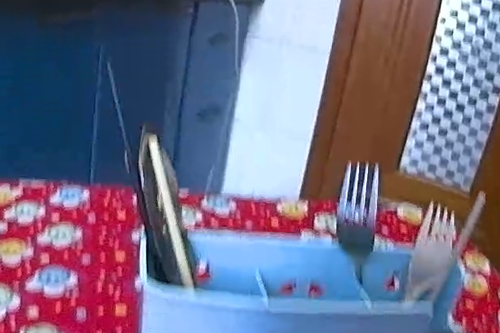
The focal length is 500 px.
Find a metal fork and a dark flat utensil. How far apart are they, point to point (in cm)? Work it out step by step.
Metal fork: at (357, 216), depth ≈ 28.0 cm
Dark flat utensil: at (165, 220), depth ≈ 25.7 cm
Offset in the image plane ≈ 10.5 cm
Depth offset = 28.0 - 25.7 = 2.3 cm
Distance = sqrt(offset in the image plane^2 + depth offset^2) = sqrt(10.5^2 + 2.3^2) = 10.7 cm
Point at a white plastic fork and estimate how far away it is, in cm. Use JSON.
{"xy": [433, 249], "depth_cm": 30.1}
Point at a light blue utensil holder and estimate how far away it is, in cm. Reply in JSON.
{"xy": [295, 322], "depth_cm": 22.9}
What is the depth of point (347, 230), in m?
0.284
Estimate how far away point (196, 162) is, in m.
1.575
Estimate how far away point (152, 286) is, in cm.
22.1
